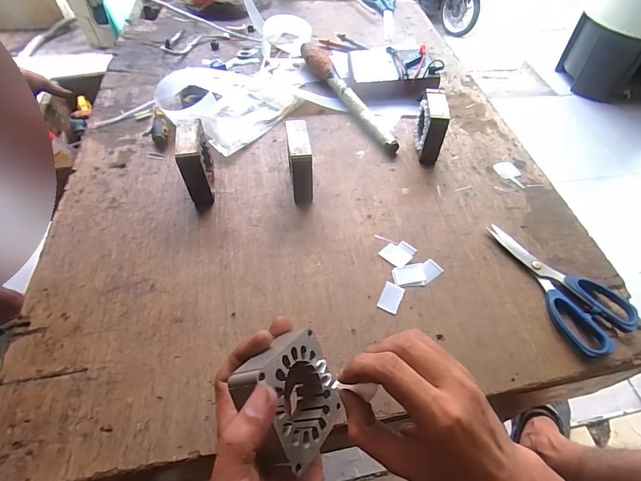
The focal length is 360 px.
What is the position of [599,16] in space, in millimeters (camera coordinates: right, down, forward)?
(1386, -1113, 1690)

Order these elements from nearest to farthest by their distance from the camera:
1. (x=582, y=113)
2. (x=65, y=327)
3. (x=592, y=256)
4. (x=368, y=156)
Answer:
(x=65, y=327)
(x=592, y=256)
(x=368, y=156)
(x=582, y=113)

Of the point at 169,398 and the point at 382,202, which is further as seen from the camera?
the point at 382,202

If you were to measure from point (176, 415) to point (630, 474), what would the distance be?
1.638 feet

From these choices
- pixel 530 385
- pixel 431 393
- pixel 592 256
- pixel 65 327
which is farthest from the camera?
pixel 592 256

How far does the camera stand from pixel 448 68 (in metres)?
0.702

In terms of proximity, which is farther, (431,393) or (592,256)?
(592,256)

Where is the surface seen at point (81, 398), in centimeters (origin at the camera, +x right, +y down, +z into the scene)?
(-20.6, 13.8, 33.7)

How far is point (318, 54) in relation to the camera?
2.076 feet

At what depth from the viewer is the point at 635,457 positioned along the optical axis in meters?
0.398

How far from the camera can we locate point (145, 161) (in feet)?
1.706

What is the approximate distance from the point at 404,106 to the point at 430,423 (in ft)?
1.671

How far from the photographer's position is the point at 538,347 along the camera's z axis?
35.2cm

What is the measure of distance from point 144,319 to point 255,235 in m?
0.143

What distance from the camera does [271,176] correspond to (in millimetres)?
500

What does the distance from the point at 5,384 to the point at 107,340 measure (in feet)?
0.267

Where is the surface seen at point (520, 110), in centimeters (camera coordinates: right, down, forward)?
(99.7, -64.5, 172.5)

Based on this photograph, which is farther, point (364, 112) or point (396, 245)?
point (364, 112)

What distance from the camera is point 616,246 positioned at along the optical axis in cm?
128.1

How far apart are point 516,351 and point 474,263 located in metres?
0.107

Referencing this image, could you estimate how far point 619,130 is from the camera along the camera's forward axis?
1.620 metres

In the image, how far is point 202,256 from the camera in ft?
1.392

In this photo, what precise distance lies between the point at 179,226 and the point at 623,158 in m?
1.893
